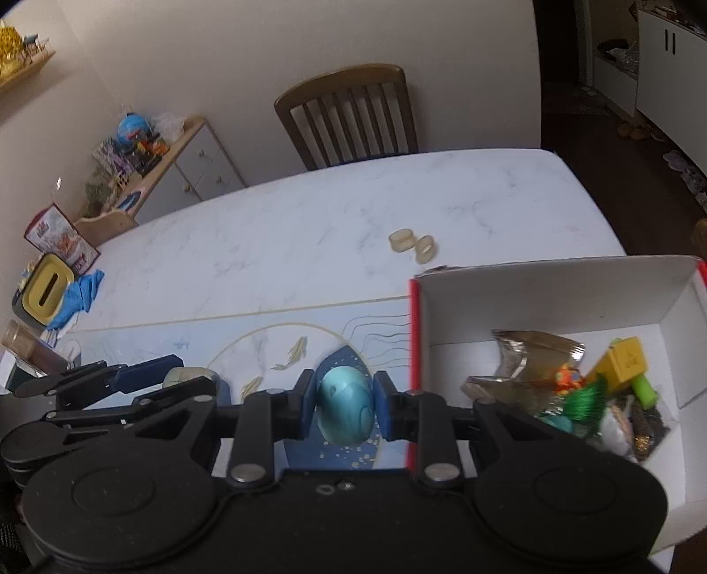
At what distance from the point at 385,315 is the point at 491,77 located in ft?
3.547

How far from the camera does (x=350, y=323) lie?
1.215ft

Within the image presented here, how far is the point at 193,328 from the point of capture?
1.465 ft

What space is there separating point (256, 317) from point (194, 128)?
3.430 ft

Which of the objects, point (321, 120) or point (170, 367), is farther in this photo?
point (321, 120)

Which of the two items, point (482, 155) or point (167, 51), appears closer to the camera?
point (482, 155)

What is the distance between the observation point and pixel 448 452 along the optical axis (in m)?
0.064

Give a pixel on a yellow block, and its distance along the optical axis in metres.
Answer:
(623, 364), 0.179 metres

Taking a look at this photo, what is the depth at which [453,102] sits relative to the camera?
3.285 feet

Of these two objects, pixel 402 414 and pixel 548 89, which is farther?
pixel 548 89

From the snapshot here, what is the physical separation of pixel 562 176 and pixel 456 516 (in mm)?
523

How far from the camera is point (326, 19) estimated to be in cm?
77.7

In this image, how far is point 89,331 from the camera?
1.817 feet

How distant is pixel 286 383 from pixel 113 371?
0.196 m

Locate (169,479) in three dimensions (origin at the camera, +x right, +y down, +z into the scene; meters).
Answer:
(-0.034, 0.034, 0.049)

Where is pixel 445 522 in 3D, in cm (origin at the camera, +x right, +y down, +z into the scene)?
(1.6, 3.7, 4.4)

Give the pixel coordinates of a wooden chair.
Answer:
[348,115]

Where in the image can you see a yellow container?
(46,291)

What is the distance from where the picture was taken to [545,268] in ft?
0.706

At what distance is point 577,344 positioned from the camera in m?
0.248

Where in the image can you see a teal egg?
(346, 407)

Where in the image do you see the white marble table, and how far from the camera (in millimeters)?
[309,230], 487 millimeters

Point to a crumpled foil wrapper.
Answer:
[525, 358]
